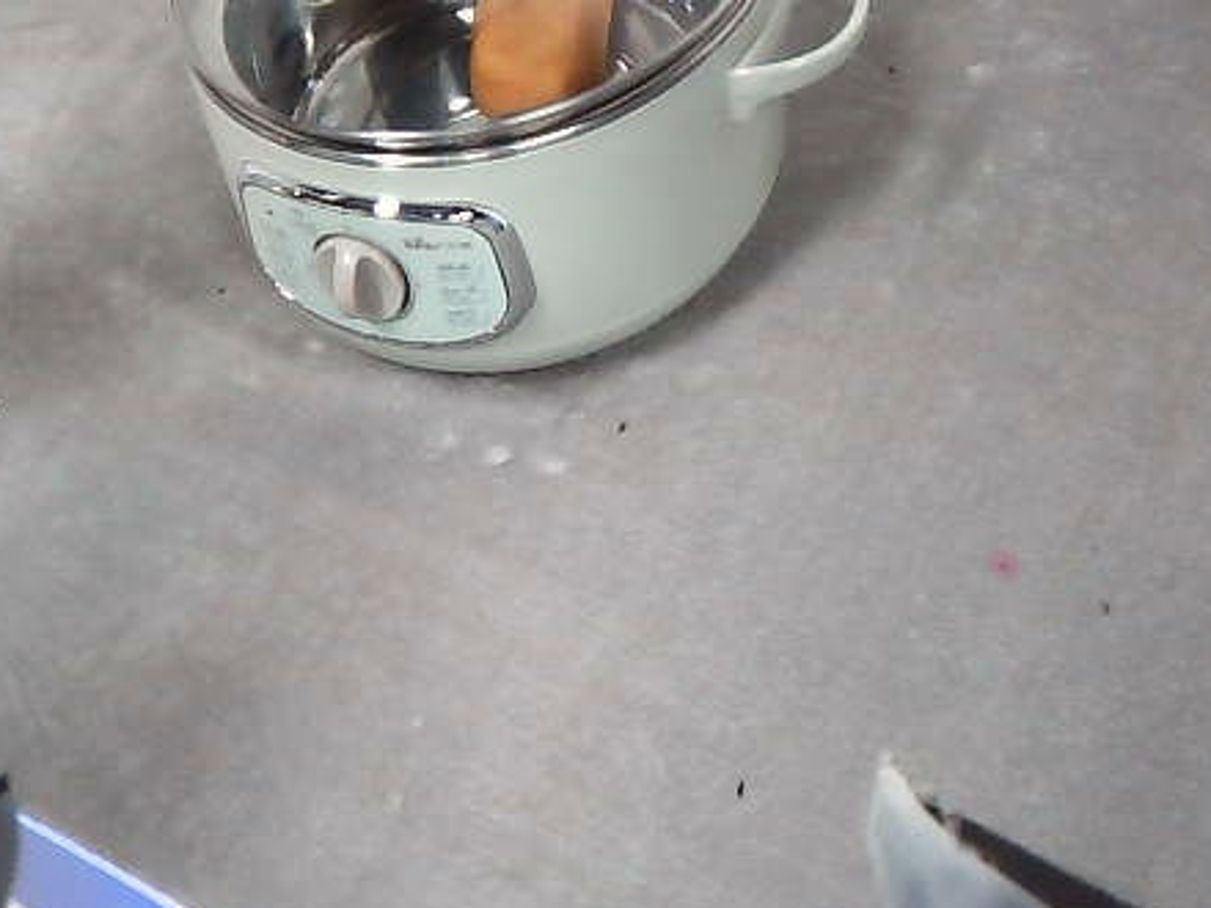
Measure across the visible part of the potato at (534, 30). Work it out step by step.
Physical size ≈ 5.8 cm
Endpoints: (472, 30), (609, 30)
Apparent size = 609 − 472 = 137 px
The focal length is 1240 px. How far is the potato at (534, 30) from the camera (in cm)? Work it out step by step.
Distance from the camera = focal length × physical size / apparent size = 1240 × 5.8 / 137 = 52.5 cm
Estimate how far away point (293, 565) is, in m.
0.517
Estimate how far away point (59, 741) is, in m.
0.494
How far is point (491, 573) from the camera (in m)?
0.500
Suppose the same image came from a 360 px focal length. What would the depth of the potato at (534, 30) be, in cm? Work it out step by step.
Distance from the camera = focal length × physical size / apparent size = 360 × 5.8 / 137 = 15.2 cm
